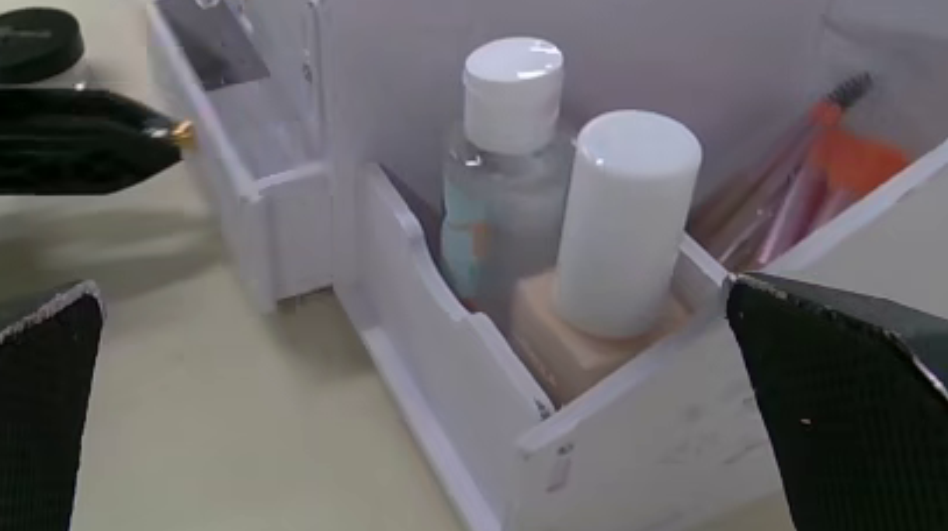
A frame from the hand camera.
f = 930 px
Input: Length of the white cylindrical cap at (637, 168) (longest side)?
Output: about 5 cm
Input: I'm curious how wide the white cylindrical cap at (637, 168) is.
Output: about 2 cm
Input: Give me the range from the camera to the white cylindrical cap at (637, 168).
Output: about 17 cm
